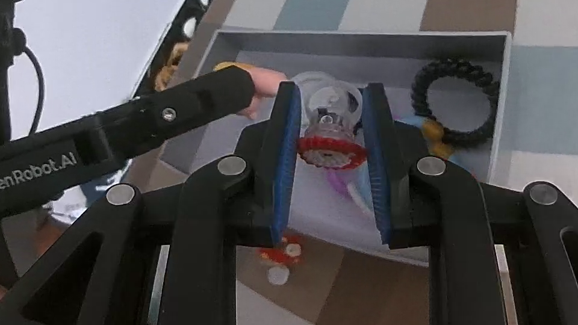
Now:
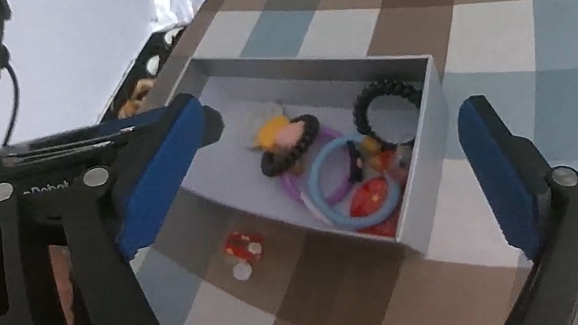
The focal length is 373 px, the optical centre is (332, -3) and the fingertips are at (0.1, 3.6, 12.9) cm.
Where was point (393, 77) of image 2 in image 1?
[458, 56]
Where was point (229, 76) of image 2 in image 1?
[262, 50]
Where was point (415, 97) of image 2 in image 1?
[483, 80]
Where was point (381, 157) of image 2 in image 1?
[443, 145]
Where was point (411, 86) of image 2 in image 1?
[480, 67]
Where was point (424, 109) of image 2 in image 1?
[505, 93]
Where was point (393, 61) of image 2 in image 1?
[458, 37]
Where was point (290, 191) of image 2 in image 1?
[334, 183]
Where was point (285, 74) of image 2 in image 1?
[328, 48]
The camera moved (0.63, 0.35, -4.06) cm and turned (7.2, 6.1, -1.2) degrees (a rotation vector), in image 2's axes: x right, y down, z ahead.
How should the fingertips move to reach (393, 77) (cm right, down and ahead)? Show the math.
Match in image 1: (458, 56)
Lens distortion: small
Corrected for the turn = (458, 56) rotated by (-7.2, -6.1, 1.2) degrees = (416, 105)
Disparity in y = 105 - 77 = 28 px
Pixels from centre = 105 - (-3) = 108 px
Depth = (focal length * move down - pixels from centre * move ahead) / disparity = (373 * 0.35 - 108 * (-4.06)) / 28 = (130.55 - (-438.48)) / 28 = 569.03 / 28 = 20.3 cm
Right of the camera = (x - centre x) * depth / focal length = (393 - 332) * 20.3 / 373 = 3.3 cm
Down from the camera = (y - centre y) * depth / focal length = (77 - (-3)) * 20.3 / 373 = 4.4 cm
Offset = (right, down, depth) - fingertips = (3.3, 4.4, 20.3) - (0.1, 3.6, 12.9) = (3.2, 0.8, 7.4) cm
Would the fingertips close on that exact spot? no
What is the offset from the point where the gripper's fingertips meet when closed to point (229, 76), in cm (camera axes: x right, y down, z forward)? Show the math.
Match in image 1: (262, 50)
Lens distortion: too large to triangulate
Depth ≈ 26.5 cm
Right of the camera ≈ -7.6 cm
Down from the camera ≈ 5.8 cm
Offset = (right, down, depth) - fingertips = (-7.6, 5.8, 26.5) - (0.1, 3.6, 12.9) = (-7.7, 2.2, 13.6) cm
Would the fingertips close on that exact spot? no
